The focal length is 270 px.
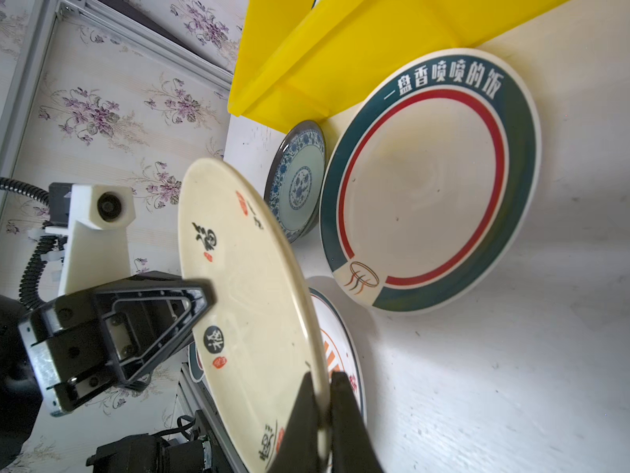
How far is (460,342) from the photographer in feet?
0.52

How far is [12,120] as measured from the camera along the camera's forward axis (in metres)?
0.53

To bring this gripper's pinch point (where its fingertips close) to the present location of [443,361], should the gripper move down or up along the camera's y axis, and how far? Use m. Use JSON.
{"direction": "down", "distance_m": 0.024}

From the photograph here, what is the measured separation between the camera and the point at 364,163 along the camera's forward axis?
0.24 metres

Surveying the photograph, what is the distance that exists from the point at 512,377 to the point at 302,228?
21.8cm

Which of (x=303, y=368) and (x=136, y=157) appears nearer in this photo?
(x=303, y=368)

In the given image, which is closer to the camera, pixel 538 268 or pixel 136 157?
pixel 538 268

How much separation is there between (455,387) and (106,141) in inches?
31.43

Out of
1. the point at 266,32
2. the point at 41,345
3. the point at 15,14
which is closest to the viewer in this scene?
the point at 41,345

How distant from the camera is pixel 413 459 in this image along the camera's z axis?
0.17 m

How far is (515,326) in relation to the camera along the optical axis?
13.7 centimetres

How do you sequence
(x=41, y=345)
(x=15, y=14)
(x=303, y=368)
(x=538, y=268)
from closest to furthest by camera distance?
(x=303, y=368), (x=538, y=268), (x=41, y=345), (x=15, y=14)

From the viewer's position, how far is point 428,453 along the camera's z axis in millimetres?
163

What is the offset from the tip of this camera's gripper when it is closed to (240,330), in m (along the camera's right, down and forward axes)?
(-0.045, 0.002, 0.064)

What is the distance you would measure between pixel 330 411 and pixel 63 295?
0.612 ft

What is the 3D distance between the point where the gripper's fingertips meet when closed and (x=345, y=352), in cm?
13.5

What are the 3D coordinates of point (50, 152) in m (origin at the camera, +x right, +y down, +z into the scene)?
(-0.561, -0.167, 0.577)

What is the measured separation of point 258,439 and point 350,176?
203mm

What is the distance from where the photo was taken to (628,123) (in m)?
0.12

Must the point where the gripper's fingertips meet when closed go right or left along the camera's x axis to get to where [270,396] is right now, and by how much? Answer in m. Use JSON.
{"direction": "left", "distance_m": 0.025}

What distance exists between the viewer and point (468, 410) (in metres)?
0.15

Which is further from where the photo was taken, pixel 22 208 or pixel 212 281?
pixel 22 208

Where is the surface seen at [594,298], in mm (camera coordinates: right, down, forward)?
(126, 26, 115)

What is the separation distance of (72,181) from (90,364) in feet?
1.97

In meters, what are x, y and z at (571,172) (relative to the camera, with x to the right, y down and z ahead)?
(0.128, -0.030, 0.129)

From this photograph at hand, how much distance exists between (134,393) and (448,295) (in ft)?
2.53

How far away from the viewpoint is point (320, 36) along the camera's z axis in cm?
18.4
